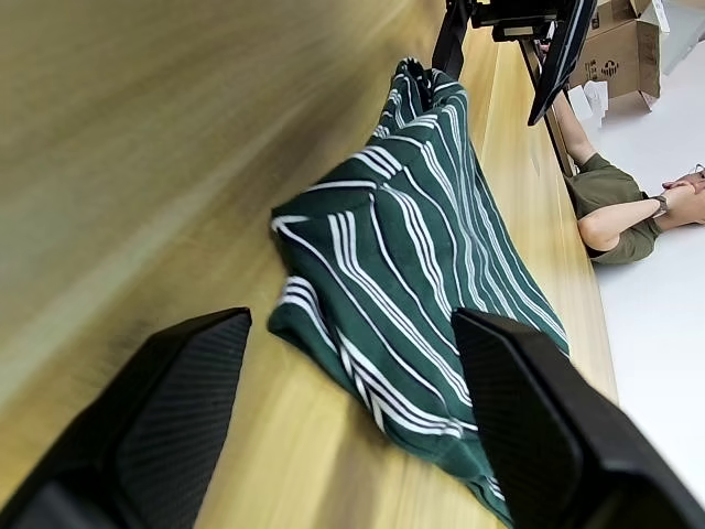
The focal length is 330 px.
how much further is the cloth seen at x=409, y=266 than the spot at x=29, y=349 from the cam
A: 1.7 inches B: 14.9 inches C: 7.2 inches D: 3.5 inches
D
Calculate the distance from the cloth seen at x=409, y=266 to the spot at x=41, y=416.
A: 1.1 inches B: 2.4 inches C: 5.0 inches
C
Is the spot at x=212, y=211 further away from the camera than the spot at x=364, y=241?
A: No B: Yes
A
